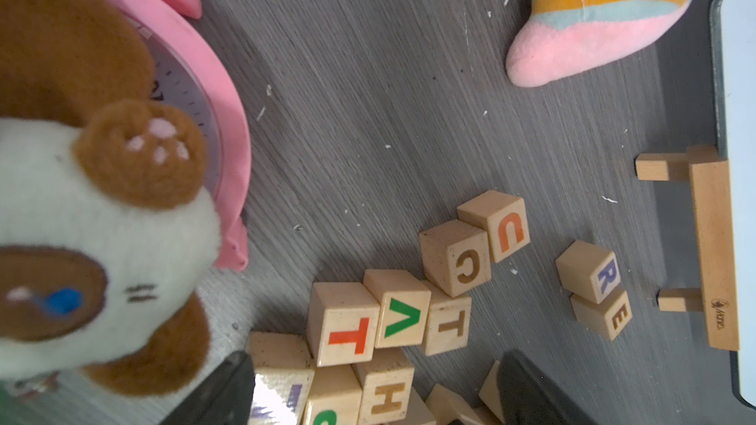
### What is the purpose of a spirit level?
A spirit level is used to check whether a surface is perfectly horizontal or vertical.

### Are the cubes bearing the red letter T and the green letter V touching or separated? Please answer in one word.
Touching

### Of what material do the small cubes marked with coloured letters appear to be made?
The lettered cubes appear to be made of wood.

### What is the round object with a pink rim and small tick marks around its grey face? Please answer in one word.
Clock

### Give the depth of the pink alarm clock seen at column 206, row 70 relative to the camera. (Unit: m)
Roughly 0.103m.

